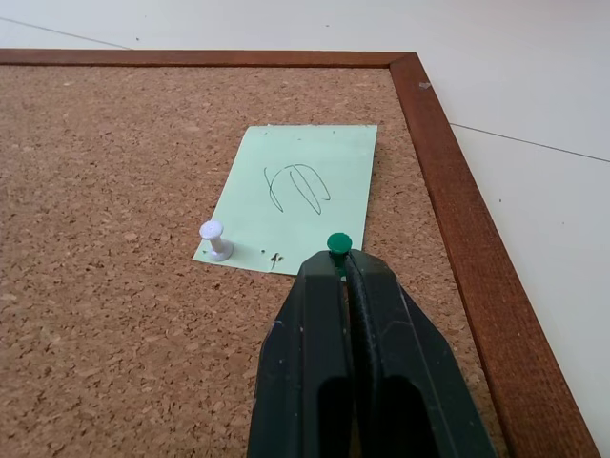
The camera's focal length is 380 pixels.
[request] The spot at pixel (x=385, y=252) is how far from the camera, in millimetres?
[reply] 118
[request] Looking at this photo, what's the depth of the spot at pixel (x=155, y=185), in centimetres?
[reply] 13.9
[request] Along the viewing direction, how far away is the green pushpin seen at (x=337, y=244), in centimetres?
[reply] 10.1
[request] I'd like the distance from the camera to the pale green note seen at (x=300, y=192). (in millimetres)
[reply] 136
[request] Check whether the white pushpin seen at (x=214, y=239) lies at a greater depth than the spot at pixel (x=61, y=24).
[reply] No
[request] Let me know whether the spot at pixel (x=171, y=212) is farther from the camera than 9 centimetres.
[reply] Yes
